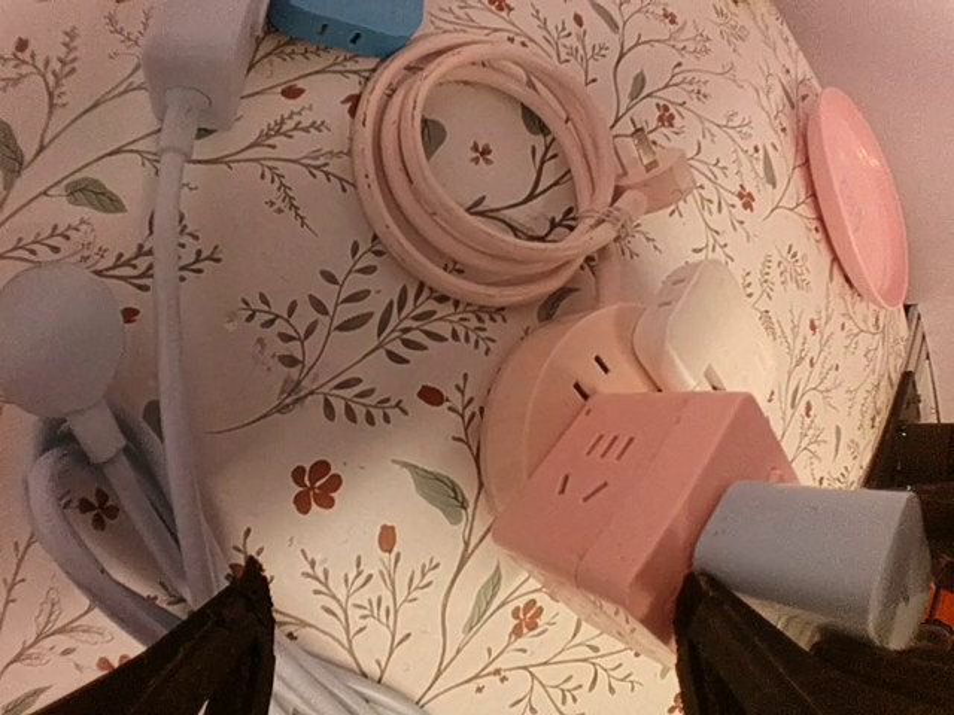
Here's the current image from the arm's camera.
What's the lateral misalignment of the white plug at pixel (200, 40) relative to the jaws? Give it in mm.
70mm left.

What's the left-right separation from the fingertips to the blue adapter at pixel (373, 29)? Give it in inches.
1.4in left.

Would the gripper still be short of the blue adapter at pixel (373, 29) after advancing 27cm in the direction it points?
No.

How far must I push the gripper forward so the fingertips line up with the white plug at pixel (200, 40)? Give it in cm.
6.1cm.

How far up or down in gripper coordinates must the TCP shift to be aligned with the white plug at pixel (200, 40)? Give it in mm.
115mm up.

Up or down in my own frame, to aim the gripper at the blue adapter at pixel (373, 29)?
Up.

